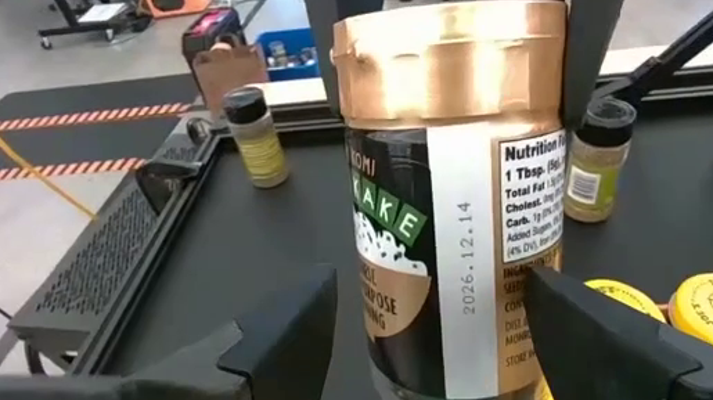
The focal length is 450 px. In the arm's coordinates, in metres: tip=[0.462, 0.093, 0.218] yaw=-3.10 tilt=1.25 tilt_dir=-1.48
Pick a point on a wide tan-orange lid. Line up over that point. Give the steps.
Wide tan-orange lid: at (450, 62)
Going straight down, the gripper lands at: (432, 290)
Gap right in the image: about 0.010 m
Gap up in the image: about 0.020 m
Image right, in the arm's axes = (cos(yaw), sin(yaw)) = (cos(-3.10), sin(-3.10)) = (-0.999, -0.042)
Image up, in the arm's axes = (-sin(yaw), cos(yaw)) = (0.042, -0.999)
Move = gap right * image right + gap up * image up = 0.010 * (-0.999, -0.042) + 0.020 * (0.042, -0.999) = (-0.009, -0.020) m
Target = tip + move = (0.462, 0.093) + (-0.009, -0.020) = (0.453, 0.073) m
Distance to move = sqrt((-0.009)^2 + (-0.020)^2) = 0.022 m
Already lined up (within 0.02 m)? 0.022 >= 0.02, so no
